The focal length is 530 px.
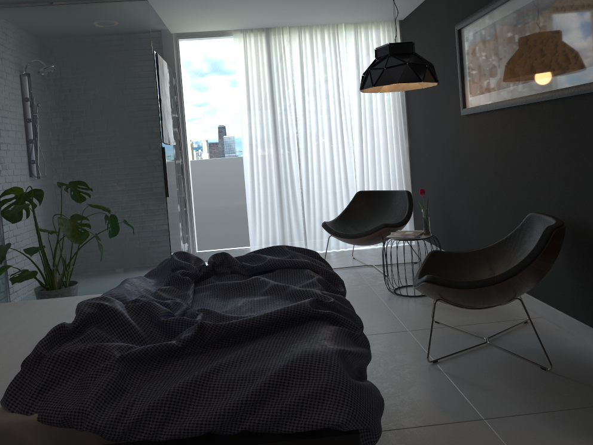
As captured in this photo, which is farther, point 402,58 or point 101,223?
point 101,223

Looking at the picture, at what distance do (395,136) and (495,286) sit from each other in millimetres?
3451

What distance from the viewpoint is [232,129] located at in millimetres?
5800

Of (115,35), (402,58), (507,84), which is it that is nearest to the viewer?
(507,84)

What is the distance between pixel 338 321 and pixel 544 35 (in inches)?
83.6

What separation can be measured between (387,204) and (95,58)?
3.01 m

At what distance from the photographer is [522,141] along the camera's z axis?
11.0 ft

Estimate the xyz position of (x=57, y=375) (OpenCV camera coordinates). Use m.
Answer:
(-0.74, 0.47, 1.69)

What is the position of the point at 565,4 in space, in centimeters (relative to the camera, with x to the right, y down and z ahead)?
(143, -115, 271)

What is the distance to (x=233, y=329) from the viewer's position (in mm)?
1873

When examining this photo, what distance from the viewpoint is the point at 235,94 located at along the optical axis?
5753 millimetres

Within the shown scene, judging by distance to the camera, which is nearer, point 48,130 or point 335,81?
point 48,130

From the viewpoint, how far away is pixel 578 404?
2317 millimetres

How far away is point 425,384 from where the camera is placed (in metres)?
2.60

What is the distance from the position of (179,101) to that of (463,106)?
304cm

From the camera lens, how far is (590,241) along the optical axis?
2.79 metres

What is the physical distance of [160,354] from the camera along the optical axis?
1796 millimetres

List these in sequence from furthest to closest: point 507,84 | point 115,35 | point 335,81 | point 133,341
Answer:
point 335,81, point 115,35, point 507,84, point 133,341

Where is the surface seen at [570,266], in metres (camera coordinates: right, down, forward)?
(1.54, 0.24, 3.00)

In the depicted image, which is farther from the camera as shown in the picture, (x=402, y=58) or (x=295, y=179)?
(x=295, y=179)

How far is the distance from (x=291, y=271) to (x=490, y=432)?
3.48ft

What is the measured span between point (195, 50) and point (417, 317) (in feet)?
12.4

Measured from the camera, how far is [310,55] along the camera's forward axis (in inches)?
222
